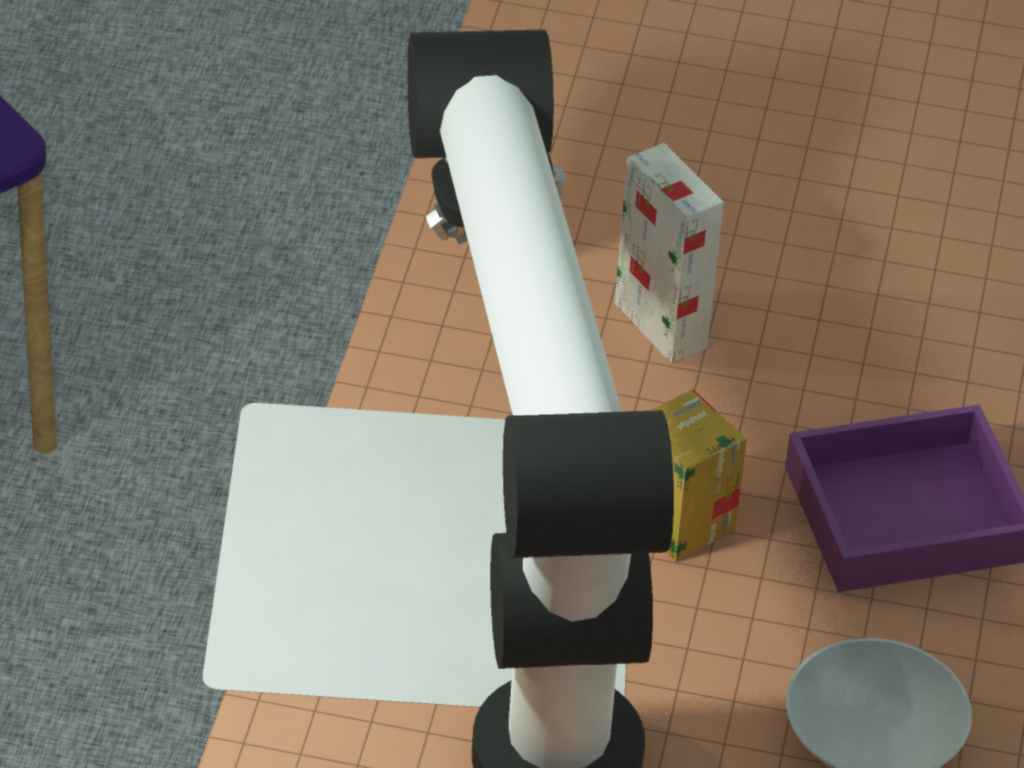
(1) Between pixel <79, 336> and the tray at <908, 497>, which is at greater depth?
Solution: Pixel <79, 336>, it's more distant.
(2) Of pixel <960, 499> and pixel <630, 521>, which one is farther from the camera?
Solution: Pixel <960, 499> is further away.
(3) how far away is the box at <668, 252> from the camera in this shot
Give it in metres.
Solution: Approximately 3.30 m.
